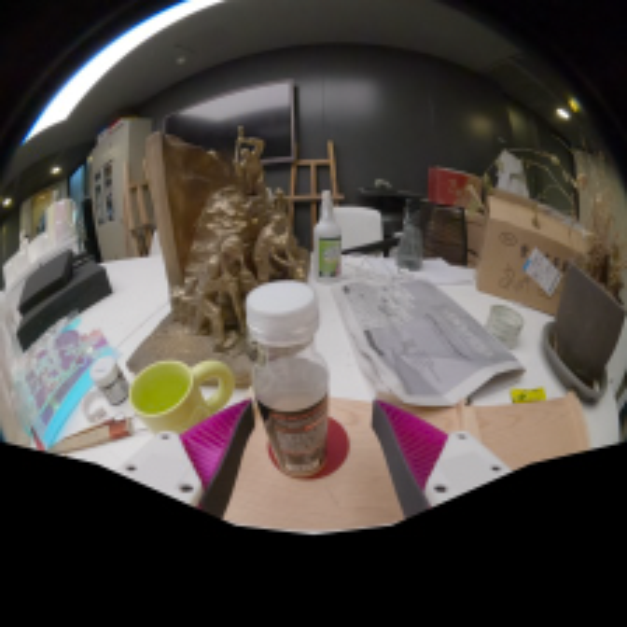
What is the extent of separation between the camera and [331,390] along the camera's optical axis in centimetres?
32.0

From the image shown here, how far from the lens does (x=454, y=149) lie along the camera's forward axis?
62.25 inches

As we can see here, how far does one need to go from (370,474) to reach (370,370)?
15.4 cm

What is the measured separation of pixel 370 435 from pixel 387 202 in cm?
200.0

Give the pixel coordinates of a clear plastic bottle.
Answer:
(289, 382)

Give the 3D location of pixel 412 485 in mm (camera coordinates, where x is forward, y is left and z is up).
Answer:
(67, -36, -64)

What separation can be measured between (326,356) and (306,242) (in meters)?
2.002

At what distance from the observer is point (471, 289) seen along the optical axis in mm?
593

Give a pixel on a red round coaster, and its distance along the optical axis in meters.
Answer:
[337,446], 0.241 meters

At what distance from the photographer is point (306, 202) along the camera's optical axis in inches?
81.21

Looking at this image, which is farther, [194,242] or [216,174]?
[216,174]

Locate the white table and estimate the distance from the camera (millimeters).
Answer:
(337, 314), 492 millimeters

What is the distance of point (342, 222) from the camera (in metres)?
1.407

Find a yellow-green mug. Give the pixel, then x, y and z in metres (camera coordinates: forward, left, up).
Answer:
(174, 393), at (0.243, 0.166, -0.096)

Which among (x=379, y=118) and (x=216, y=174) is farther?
(x=379, y=118)

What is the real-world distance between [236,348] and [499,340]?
0.458 m

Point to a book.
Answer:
(71, 379)

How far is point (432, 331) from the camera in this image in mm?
404

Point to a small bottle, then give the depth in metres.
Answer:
(328, 242), 0.565 metres

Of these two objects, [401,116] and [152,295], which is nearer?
[152,295]

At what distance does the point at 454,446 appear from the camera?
82 millimetres

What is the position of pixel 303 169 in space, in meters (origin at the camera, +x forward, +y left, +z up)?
(1.929, 0.102, 1.282)

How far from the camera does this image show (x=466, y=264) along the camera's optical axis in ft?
4.604
